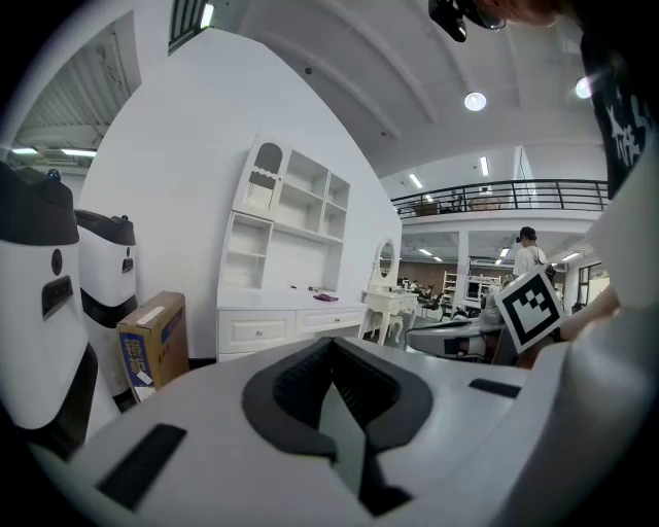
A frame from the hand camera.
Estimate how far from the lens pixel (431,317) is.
About 4.34m
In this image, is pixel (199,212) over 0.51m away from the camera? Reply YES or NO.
YES
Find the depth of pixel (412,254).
About 5.94m
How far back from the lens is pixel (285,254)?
About 1.37m
